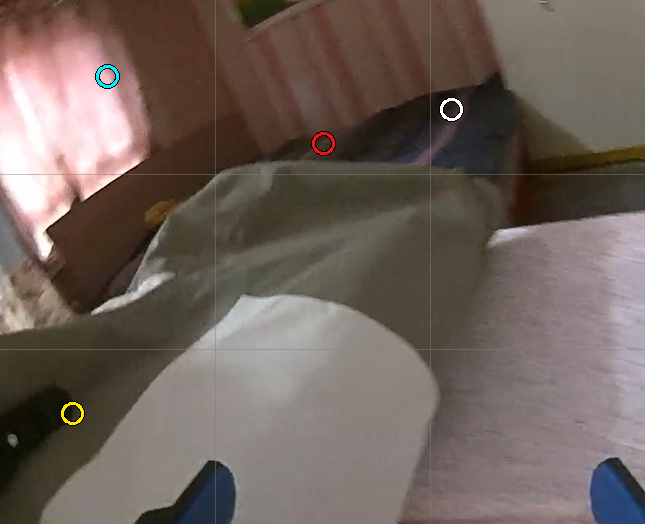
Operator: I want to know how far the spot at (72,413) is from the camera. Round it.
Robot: Estimated at 0.2 meters.
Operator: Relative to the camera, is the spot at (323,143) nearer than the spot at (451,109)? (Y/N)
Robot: N
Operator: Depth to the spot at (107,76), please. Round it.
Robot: 2.7 meters or so.
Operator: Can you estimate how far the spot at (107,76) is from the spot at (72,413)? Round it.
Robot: Straight line: 3.2 meters.
